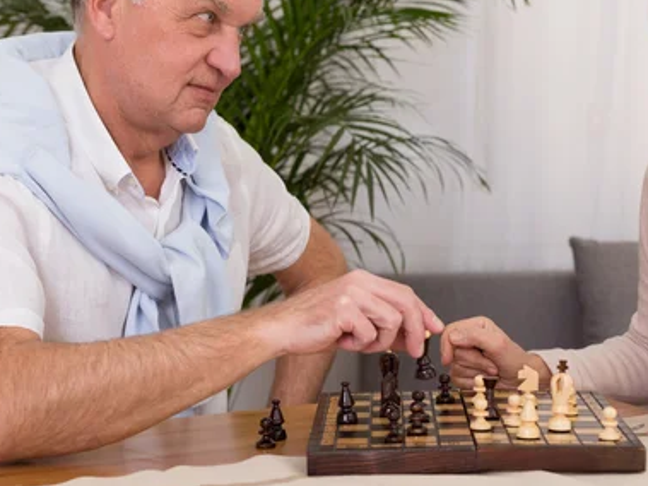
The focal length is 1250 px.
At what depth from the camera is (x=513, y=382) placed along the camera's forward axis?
2.06 metres

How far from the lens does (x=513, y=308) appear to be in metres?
4.11

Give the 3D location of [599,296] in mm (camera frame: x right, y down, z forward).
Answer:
(883, 173, 3995)

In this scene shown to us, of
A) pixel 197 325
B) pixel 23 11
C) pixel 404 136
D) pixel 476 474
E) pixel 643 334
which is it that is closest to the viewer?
pixel 476 474

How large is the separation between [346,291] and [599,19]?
3.05m

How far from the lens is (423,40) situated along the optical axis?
13.1ft

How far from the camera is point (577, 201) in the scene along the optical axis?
14.8 feet

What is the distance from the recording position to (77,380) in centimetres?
162

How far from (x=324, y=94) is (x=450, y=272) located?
2.73 ft

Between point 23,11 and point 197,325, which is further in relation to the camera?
point 23,11

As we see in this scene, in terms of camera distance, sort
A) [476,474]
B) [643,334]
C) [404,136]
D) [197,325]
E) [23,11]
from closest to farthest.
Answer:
[476,474], [197,325], [643,334], [23,11], [404,136]

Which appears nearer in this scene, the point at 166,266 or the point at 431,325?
the point at 431,325

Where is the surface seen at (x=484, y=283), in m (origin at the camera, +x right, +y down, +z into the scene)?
(0.53, 0.13, 4.12)

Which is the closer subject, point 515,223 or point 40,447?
point 40,447

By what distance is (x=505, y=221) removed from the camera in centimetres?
445

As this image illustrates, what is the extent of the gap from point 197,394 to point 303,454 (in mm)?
190

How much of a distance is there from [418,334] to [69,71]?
0.85 m

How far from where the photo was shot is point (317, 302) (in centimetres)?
171

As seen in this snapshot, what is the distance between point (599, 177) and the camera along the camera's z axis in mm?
4517

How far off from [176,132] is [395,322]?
69 centimetres

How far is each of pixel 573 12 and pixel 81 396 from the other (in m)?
3.24

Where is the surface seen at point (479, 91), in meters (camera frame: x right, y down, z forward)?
(0.55, -0.53, 4.37)

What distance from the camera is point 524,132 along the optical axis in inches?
174
